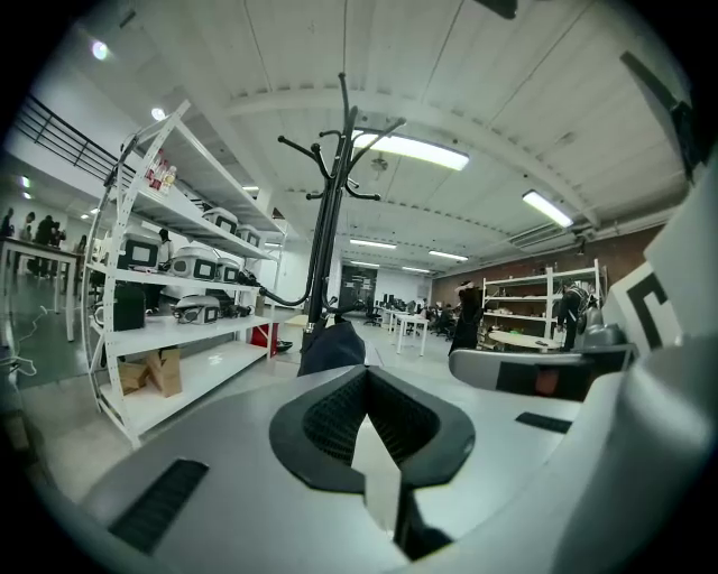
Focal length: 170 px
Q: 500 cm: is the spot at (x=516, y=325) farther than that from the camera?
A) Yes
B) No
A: B) No
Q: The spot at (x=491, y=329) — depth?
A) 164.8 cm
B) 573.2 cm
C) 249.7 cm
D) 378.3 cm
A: D) 378.3 cm
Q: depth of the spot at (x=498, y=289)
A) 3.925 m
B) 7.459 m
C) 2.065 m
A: A) 3.925 m
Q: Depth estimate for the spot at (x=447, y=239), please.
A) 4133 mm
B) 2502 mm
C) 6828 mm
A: A) 4133 mm
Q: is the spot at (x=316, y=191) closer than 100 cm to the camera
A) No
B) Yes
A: A) No
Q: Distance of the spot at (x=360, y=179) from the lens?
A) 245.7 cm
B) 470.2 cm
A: A) 245.7 cm
